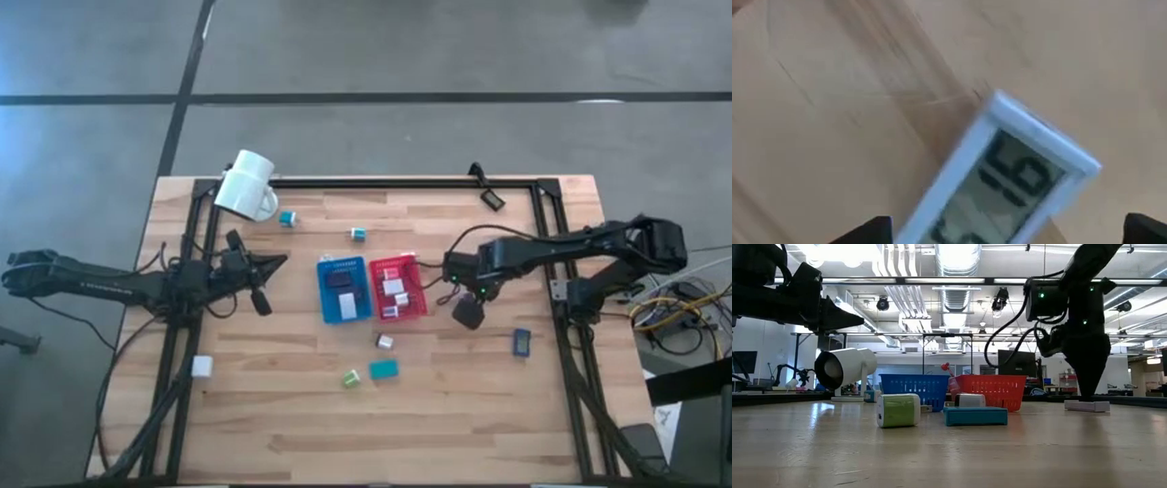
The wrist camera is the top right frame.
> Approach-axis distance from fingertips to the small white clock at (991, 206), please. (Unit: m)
0.011 m
